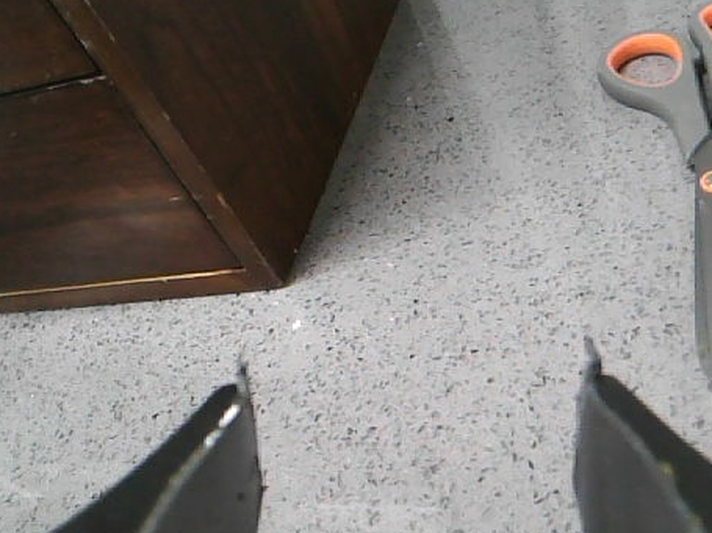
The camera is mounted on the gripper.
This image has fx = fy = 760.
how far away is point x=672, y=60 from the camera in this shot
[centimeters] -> Maybe 34 cm.
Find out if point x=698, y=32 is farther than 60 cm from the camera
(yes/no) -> no
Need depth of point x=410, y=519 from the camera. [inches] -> Roughly 9 in.
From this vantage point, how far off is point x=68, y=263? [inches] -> Approximately 14 in.
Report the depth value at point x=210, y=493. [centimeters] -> That's 9 cm.
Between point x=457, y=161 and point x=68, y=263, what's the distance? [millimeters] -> Best guess: 182 mm.
